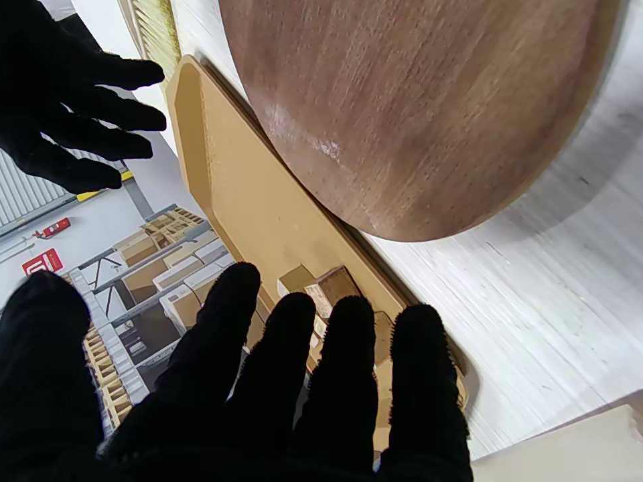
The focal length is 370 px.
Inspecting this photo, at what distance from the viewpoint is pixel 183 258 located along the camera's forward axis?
708mm

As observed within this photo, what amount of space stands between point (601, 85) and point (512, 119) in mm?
25

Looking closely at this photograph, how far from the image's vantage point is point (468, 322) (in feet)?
0.747

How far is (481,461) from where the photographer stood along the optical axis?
28.6 centimetres

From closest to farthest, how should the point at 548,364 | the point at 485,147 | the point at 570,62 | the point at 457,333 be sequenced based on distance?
the point at 570,62
the point at 485,147
the point at 548,364
the point at 457,333

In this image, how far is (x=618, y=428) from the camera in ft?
0.582

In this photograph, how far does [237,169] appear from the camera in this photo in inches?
14.37

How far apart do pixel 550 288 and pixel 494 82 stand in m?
0.096

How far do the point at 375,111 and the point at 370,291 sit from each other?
0.149 meters

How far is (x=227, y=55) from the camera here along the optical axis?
0.284 m

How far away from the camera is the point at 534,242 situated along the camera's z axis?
0.171 metres

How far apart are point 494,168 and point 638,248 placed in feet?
0.177

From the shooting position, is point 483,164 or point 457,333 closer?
point 483,164

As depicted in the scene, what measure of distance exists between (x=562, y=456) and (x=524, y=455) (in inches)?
1.34

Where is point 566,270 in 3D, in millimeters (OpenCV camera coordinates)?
(100, 12, 166)

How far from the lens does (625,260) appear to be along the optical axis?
0.146 m

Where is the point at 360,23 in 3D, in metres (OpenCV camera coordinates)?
(0.016, -0.091, 0.157)

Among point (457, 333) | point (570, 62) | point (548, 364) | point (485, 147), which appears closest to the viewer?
point (570, 62)

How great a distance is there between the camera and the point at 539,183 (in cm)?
15.7

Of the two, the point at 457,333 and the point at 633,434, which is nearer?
the point at 633,434

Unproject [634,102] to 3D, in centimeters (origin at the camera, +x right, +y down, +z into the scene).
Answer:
(9.2, -4.1, 12.2)

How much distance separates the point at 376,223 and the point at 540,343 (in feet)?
0.329

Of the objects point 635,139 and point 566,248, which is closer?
point 635,139
